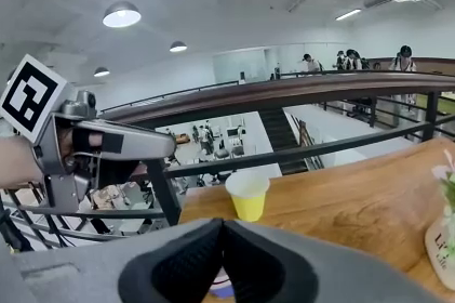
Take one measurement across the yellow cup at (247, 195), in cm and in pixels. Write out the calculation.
True size ≈ 5.9 cm
Endpoints: (229, 195), (265, 195)
Size in pixels = 265 − 229 = 36 px
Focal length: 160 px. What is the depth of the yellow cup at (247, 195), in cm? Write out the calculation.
Distance from the camera = focal length × true size ÷ size in pixels = 160 × 5.9 ÷ 36 = 26.2 cm
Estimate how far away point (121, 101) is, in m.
5.48
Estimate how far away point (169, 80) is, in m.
5.38
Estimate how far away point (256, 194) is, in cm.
25.4
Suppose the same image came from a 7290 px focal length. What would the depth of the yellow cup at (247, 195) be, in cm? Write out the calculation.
Distance from the camera = focal length × true size ÷ size in pixels = 7290 × 5.9 ÷ 36 = 1194.8 cm
